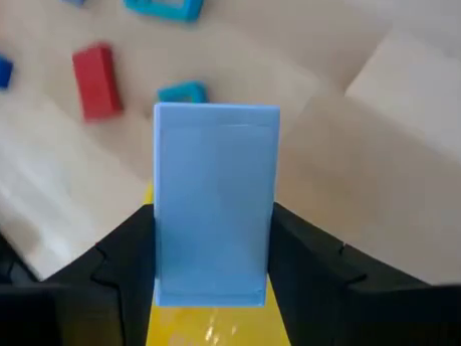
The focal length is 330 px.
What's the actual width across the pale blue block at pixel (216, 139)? 3.3cm
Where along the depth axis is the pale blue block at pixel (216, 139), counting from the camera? 8.9cm
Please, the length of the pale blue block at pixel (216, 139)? 5.8cm
